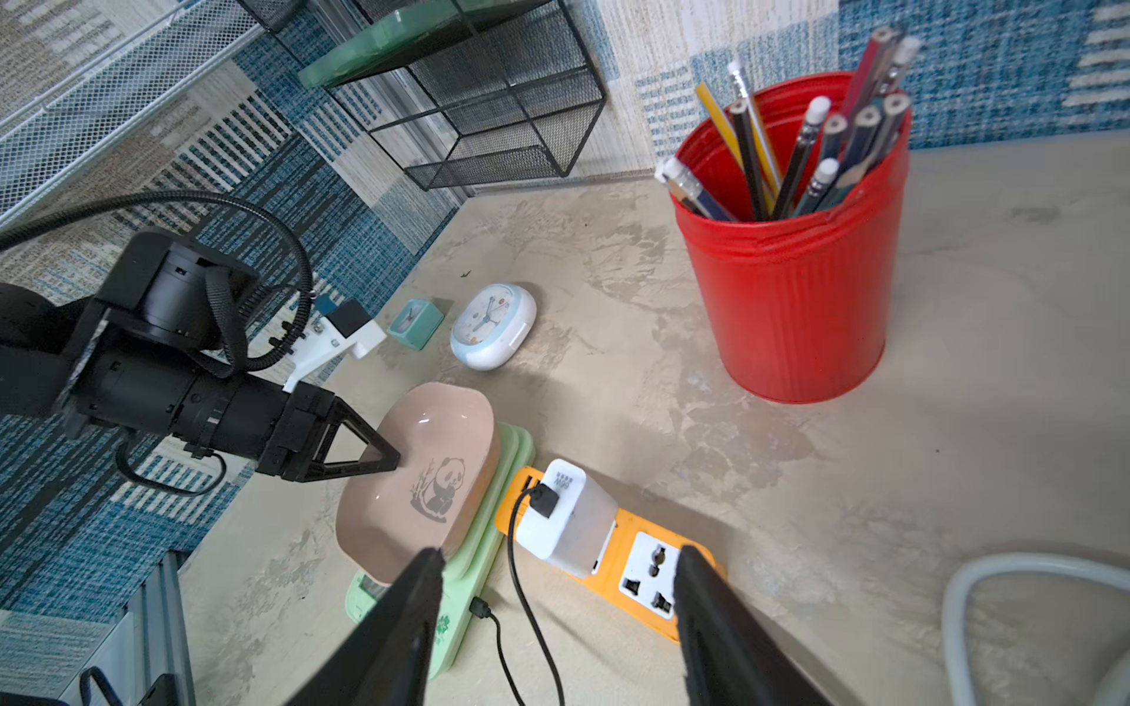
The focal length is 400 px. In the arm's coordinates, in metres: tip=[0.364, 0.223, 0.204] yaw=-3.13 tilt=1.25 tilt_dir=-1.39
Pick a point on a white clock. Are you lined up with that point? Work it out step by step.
White clock: pixel (492, 327)
Going straight down, the gripper lands at: (720, 673)
Error right in the image ≈ -0.163 m
Error up in the image ≈ 0.292 m
Image right, in the arm's axes = (cos(yaw), sin(yaw)) = (cos(-3.13), sin(-3.13)) = (-1.000, -0.012)
Image up, in the arm's axes = (-sin(yaw), cos(yaw)) = (0.012, -1.000)
Move = error right × image right + error up × image up = -0.163 × (-1.000, -0.012) + 0.292 × (0.012, -1.000) = (0.167, -0.290) m
Goal = tip + move = (0.364, 0.223) + (0.167, -0.290) = (0.531, -0.067) m
Distance to move = √(0.167² + (-0.290)²) = 0.335 m
Lined up (within 0.02 m)? 0.335 ≥ 0.02, so no
